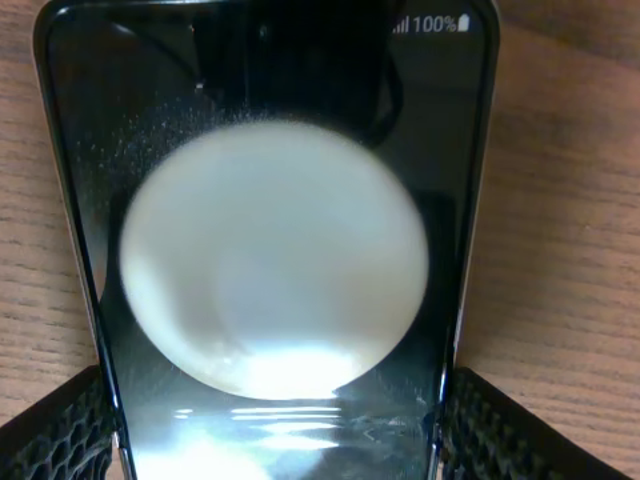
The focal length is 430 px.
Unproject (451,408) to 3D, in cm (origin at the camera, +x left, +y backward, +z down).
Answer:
(-2.7, -9.4, 3.6)

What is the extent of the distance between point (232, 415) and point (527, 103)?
0.084 metres

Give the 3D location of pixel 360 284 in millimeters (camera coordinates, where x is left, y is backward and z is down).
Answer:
(-7, -82, 8)

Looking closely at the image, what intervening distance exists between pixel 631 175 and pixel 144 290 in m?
0.094

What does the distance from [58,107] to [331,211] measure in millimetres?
51

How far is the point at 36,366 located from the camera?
90mm

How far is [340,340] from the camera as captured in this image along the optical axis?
85 millimetres

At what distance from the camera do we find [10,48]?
68 mm

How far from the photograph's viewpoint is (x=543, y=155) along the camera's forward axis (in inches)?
3.27

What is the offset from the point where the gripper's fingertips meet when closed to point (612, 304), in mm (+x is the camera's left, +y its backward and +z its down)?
(-70, -1, -20)

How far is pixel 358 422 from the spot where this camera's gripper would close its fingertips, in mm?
19

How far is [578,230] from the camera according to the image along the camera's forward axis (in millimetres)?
89

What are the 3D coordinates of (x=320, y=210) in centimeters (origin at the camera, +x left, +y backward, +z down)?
(0.0, -7.6, -0.5)

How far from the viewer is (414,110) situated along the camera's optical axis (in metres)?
0.075

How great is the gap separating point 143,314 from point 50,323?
23 mm

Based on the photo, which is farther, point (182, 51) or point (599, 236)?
point (599, 236)

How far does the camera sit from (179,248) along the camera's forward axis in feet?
0.254

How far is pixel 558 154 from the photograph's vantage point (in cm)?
8.3

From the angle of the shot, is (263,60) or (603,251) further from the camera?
(603,251)

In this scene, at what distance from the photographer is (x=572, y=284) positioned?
9.3 centimetres

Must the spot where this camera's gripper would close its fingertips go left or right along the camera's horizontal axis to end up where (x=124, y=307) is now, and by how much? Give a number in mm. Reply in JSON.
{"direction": "left", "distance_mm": 29}

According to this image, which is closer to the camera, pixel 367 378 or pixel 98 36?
pixel 98 36

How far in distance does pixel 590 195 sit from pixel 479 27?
3.9cm
